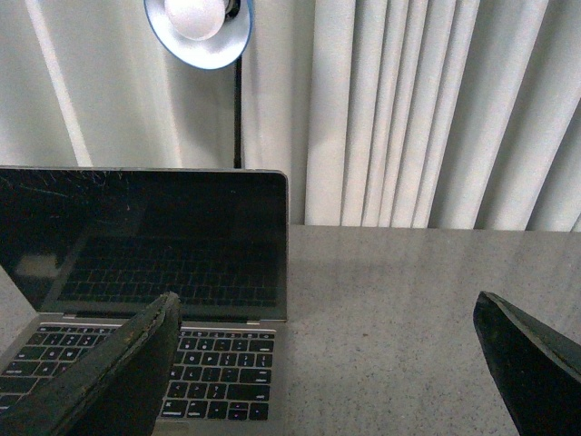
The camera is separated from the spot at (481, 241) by 598 mm.
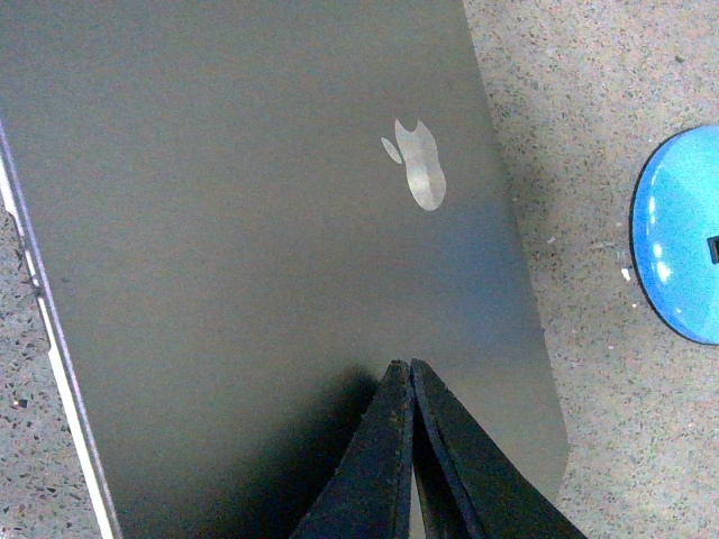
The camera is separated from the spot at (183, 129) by 74 mm.
